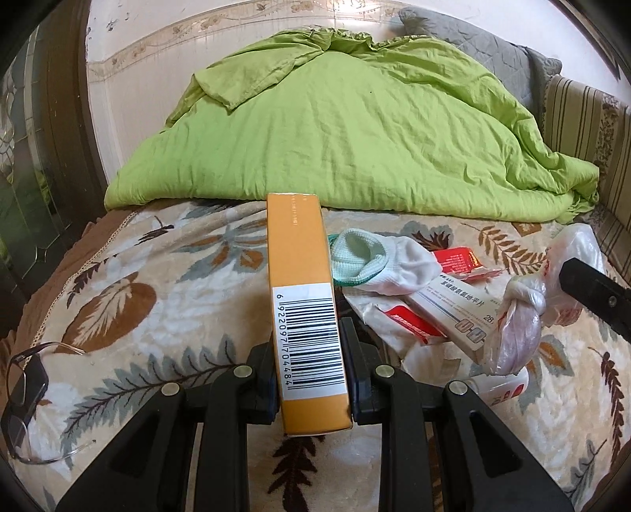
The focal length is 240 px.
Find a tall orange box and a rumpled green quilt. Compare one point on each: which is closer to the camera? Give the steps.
Tall orange box: at (304, 283), depth ≈ 9.3 cm
Rumpled green quilt: at (347, 133), depth ≈ 37.5 cm
Depths: 9.3 < 37.5
Closer: tall orange box
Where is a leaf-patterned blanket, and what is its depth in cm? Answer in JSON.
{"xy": [157, 314], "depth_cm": 21.4}
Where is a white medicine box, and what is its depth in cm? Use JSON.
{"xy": [454, 314], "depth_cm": 16.1}
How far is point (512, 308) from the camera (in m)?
0.088
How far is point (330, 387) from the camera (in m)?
0.076
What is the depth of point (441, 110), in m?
0.419
